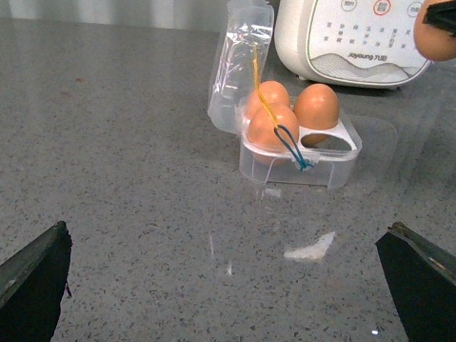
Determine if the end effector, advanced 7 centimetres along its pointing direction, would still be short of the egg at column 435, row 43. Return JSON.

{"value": true}

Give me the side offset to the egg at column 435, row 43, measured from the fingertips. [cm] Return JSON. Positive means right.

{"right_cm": 14.8}

